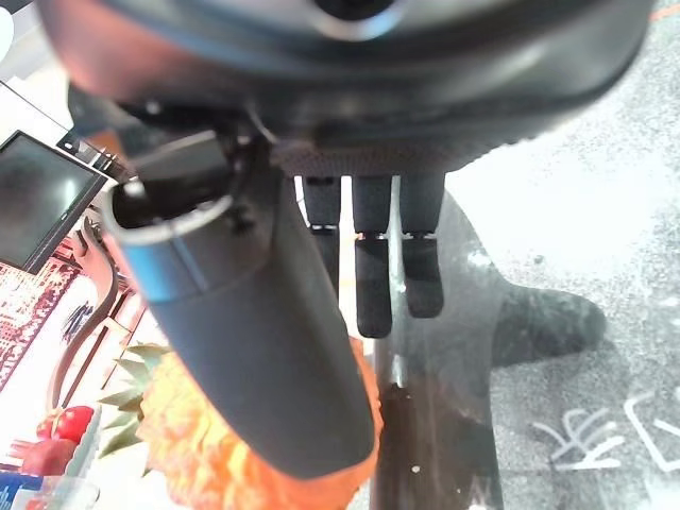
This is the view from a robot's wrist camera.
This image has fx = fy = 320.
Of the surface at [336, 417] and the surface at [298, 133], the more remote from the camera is the surface at [336, 417].
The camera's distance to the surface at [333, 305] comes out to 7 cm.
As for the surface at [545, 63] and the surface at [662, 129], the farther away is the surface at [662, 129].
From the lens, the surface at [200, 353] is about 6 cm away.
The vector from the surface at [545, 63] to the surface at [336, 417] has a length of 8 cm.
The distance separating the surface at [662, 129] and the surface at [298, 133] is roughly 19 cm.
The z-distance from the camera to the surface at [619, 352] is 12 cm.
